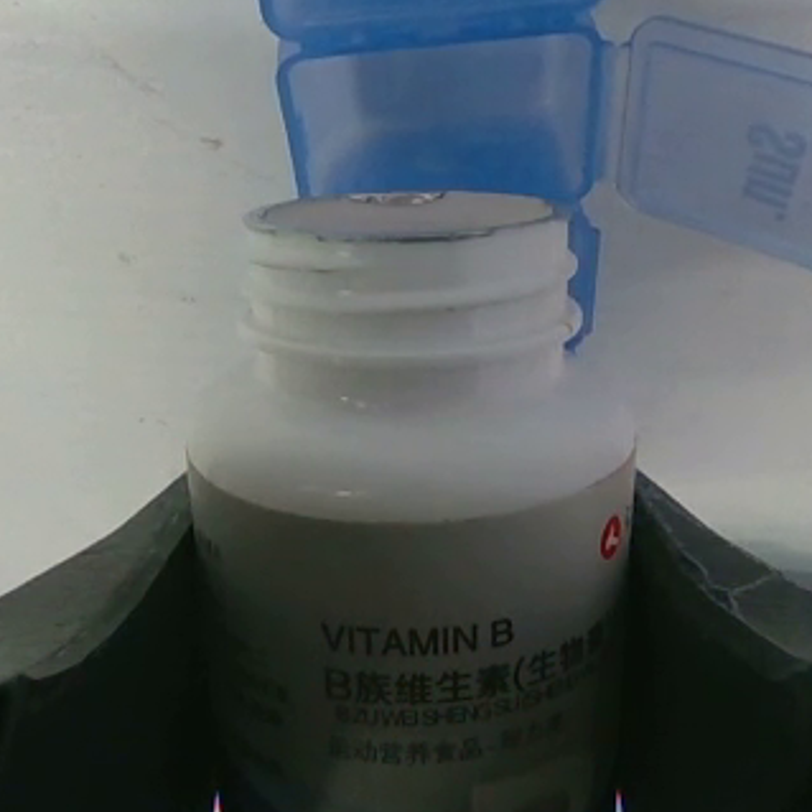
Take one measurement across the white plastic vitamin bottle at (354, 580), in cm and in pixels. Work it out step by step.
Physical size ≈ 4.5 cm
Edge pixels: (207, 580), (622, 580)
Apparent size = 622 − 207 = 415 px
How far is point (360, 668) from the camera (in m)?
0.099
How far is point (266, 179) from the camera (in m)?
0.149
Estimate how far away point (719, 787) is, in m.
0.081
